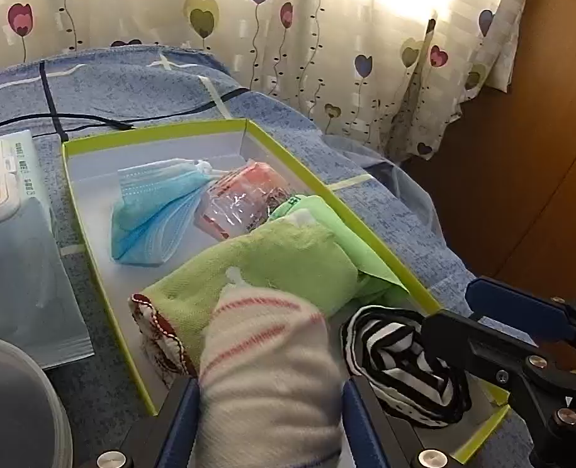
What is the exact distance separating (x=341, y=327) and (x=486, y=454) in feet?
0.368

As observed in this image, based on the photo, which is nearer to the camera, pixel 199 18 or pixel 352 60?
pixel 199 18

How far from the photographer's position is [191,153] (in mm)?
299

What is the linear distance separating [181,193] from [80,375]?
0.384 ft

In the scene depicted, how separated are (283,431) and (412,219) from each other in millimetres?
261

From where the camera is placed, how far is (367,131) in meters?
0.832

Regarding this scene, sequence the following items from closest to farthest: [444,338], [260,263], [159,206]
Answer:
[444,338] → [260,263] → [159,206]

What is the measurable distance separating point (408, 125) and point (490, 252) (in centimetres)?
37.8

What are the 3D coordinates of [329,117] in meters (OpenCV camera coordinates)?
(0.092, -0.257, 0.819)

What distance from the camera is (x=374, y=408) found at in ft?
0.307

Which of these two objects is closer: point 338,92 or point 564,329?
point 564,329

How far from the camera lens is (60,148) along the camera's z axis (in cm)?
27.4

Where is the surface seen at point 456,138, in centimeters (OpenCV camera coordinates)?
(42.7, -25.3, 90.5)

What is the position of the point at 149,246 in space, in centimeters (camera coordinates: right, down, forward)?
(-7.5, 0.5, 20.0)

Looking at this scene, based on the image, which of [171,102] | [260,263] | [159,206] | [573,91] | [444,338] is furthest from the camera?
[573,91]

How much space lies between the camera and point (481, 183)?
2.888ft

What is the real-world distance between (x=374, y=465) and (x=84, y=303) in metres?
0.166

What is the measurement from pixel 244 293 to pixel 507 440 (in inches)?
7.14

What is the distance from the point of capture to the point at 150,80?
0.387 meters

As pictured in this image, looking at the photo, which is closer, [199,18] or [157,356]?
[157,356]

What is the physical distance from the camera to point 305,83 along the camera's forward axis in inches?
29.96

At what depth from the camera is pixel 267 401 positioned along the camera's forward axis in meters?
0.096

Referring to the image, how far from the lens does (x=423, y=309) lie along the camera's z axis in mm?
203
